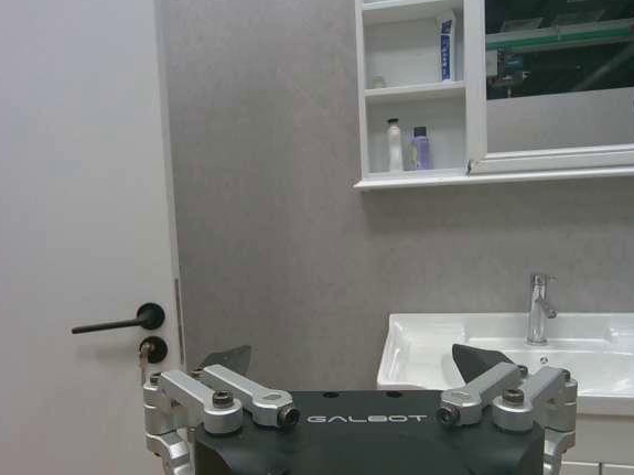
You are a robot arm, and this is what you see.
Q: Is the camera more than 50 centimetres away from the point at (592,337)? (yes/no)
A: yes
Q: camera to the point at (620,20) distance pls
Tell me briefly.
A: I'd say 97.8 centimetres.
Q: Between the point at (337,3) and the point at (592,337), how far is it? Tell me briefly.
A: Estimated: 112.5 centimetres.
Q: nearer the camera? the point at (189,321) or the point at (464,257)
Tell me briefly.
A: The point at (464,257) is closer to the camera.
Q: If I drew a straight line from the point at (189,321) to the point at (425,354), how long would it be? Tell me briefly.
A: Estimated: 72.9 centimetres.
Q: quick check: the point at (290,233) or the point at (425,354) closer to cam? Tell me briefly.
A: Looks like the point at (425,354).
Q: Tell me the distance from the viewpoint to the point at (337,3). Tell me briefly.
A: Roughly 119.8 centimetres.
